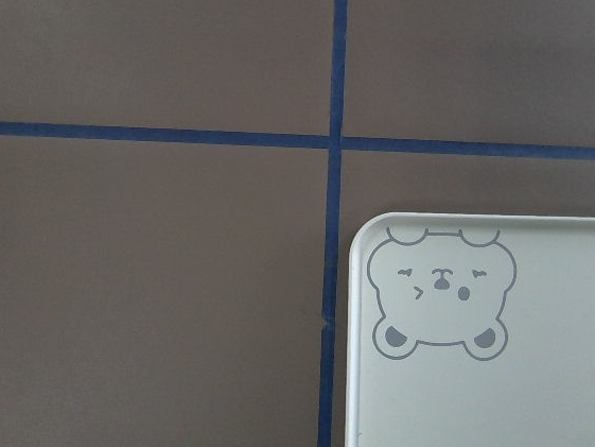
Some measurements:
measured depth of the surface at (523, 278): 36.9 cm
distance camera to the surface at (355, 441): 36.6 cm
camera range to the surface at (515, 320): 36.9 cm
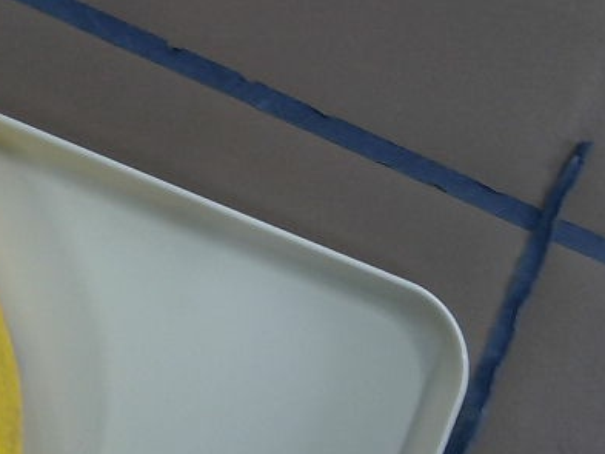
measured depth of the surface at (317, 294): 27.5 cm
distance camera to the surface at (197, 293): 26.7 cm
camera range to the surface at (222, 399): 26.5 cm
